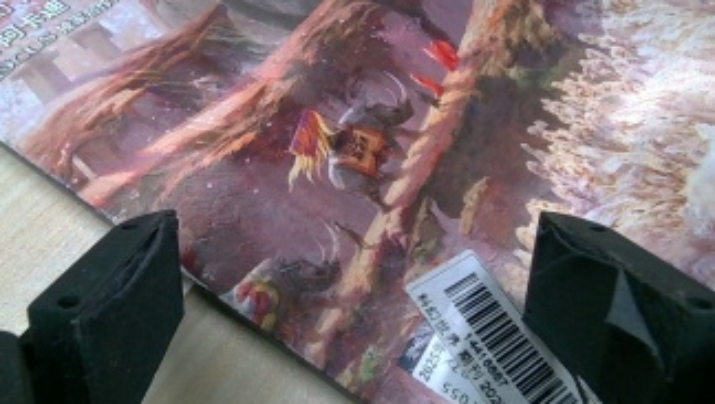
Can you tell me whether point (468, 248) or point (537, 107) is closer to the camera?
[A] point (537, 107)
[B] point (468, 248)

[B]

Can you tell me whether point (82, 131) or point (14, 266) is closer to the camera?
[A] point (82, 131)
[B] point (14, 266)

[B]

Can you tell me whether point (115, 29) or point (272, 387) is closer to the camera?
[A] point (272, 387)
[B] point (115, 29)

[A]

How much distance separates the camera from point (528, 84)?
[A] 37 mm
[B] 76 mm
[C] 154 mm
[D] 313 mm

[C]

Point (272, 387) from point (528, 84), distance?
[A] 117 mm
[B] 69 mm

[A]

